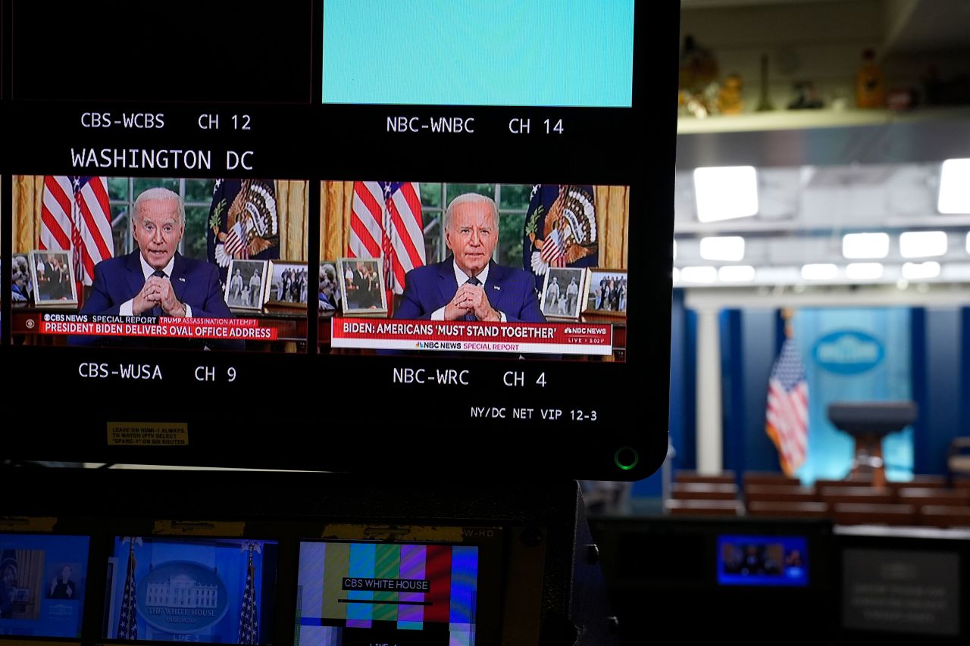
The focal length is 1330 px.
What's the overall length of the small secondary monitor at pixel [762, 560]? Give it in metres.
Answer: My estimate is 0.14 m.
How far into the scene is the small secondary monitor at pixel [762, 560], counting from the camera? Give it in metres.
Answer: That's 2.09 m.
